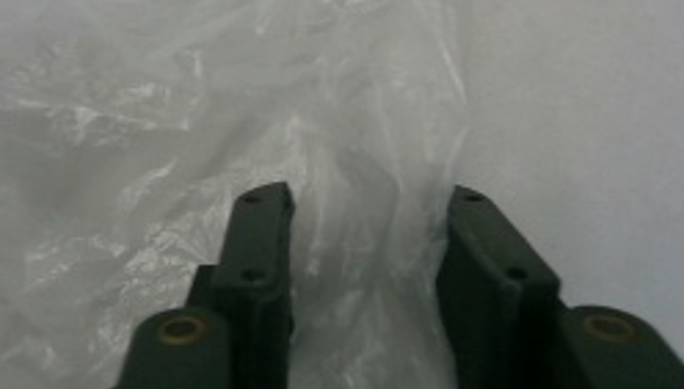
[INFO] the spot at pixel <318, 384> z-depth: 0.092 meters.
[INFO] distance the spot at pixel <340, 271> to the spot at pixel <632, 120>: 0.070 meters.
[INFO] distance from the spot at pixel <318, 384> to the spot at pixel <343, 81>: 0.048 meters.
